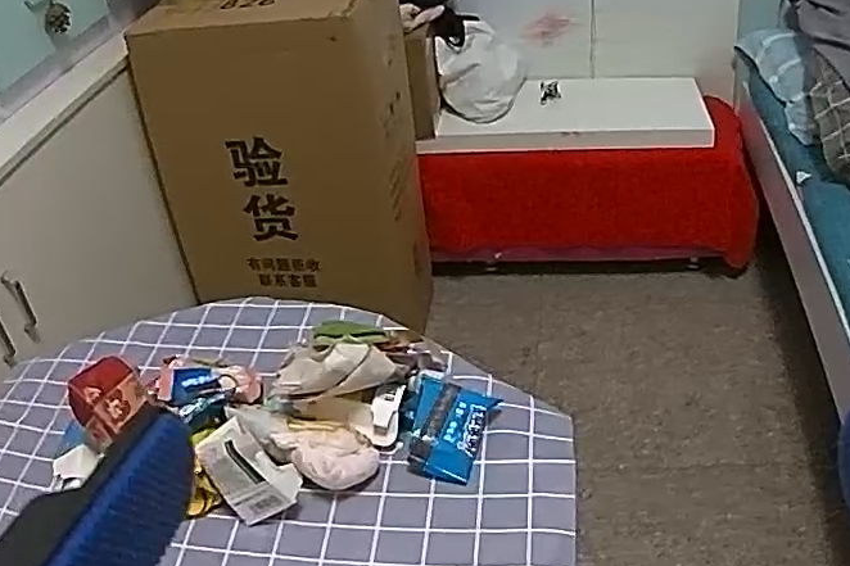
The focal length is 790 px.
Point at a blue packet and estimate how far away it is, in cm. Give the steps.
Position in the image: (446, 419)
Endpoints: (404, 415), (477, 443)
Apparent size = √((477 - 404)² + (443 - 415)²) = 78 px
True size ≈ 6.2 cm
Depth = focal length × true size / apparent size = 790 × 6.2 / 78 = 62.8 cm
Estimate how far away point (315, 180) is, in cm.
140.0
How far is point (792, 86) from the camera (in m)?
1.719
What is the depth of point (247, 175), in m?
1.395
